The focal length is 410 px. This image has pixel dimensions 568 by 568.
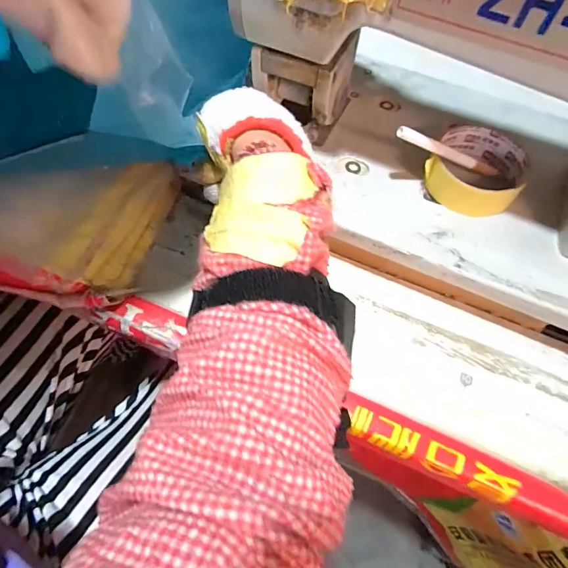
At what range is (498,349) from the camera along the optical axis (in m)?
0.35

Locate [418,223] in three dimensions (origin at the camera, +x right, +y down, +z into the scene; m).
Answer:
(0.113, -0.050, 0.341)

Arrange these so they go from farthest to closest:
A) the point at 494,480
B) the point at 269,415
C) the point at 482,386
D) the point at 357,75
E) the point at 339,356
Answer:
the point at 357,75 > the point at 482,386 > the point at 494,480 > the point at 339,356 > the point at 269,415

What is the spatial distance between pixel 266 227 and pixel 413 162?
9.03 inches

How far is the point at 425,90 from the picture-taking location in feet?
1.43

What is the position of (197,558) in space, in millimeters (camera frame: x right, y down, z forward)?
(-28, 89, 131)

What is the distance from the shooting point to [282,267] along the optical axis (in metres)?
0.21

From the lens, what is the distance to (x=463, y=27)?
9.55 inches

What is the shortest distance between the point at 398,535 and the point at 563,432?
0.86m

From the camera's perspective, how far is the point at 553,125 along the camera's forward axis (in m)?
0.42

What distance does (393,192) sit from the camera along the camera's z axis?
359 millimetres

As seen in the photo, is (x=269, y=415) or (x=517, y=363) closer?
(x=269, y=415)

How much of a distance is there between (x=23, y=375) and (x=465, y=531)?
669 mm

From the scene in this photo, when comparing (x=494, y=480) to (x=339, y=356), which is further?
(x=494, y=480)

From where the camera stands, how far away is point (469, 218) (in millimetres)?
348

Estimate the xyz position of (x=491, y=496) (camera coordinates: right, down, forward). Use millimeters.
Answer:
(152, 156, 298)

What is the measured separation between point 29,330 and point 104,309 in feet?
0.54

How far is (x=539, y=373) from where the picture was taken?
1.116 feet

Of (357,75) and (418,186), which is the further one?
(357,75)

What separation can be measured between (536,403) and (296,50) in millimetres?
337

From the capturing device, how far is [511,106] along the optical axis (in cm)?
43.0

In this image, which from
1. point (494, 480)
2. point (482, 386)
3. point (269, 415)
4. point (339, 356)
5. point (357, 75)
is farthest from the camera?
point (357, 75)

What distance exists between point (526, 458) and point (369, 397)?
0.12 metres
